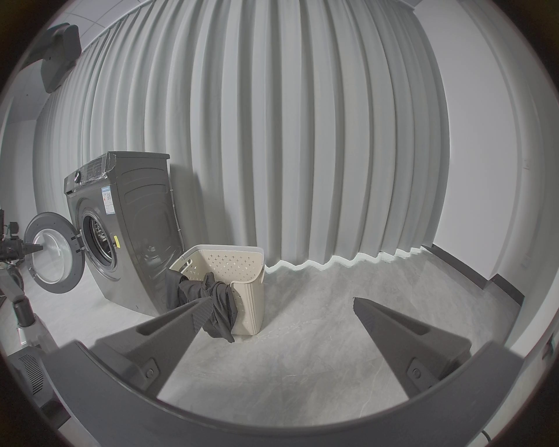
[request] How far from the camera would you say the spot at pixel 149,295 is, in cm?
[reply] 55 cm
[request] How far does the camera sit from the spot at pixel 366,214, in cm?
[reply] 104 cm
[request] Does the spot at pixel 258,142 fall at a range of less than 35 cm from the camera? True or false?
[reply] false
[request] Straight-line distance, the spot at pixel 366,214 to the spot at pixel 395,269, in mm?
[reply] 531 mm
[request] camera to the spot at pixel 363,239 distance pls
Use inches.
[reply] 45 in
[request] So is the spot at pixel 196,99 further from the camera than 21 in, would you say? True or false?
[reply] true
